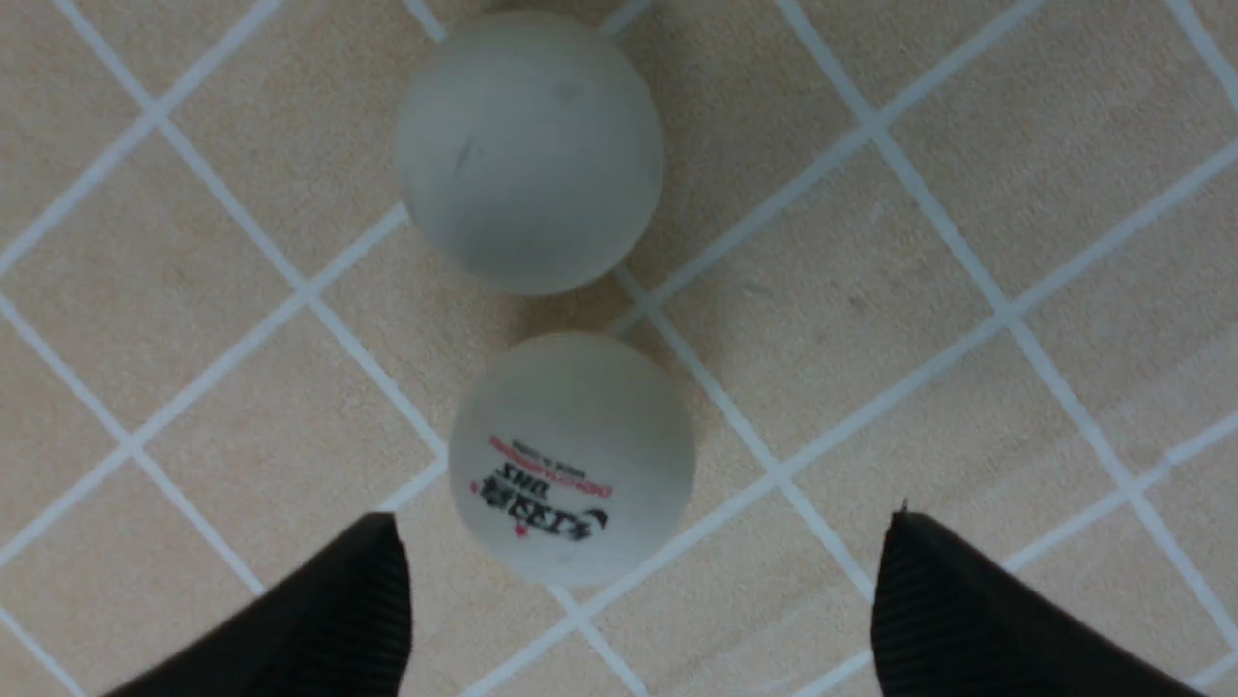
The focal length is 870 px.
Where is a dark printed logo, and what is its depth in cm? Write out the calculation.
Pixel: (532, 501)
Edges: (481, 482), (587, 538)
Span in the image = √((587 - 481)² + (538 - 482)²) = 120 px
Real span ≈ 1.7 cm
Depth = focal length × real span / span in the image = 870 × 1.7 / 120 = 12.3 cm
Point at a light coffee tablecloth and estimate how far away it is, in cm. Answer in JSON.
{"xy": [968, 193], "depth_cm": 14.6}
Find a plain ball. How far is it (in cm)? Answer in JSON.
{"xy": [531, 150], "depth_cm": 11.2}
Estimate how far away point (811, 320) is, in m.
0.15
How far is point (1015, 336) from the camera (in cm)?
15.1
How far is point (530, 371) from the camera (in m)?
0.13
